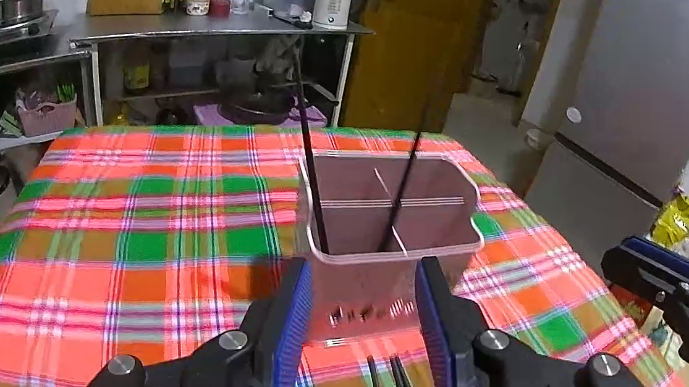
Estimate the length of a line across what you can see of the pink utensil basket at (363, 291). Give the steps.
Real size ≈ 16.3 cm
Edge pixels: (380, 154), (398, 328)
Size in pixels = √((398 − 380)² + (328 − 154)²) = 175 px
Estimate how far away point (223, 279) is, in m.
0.34
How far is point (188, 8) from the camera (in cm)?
131.0
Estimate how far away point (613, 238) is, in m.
1.09
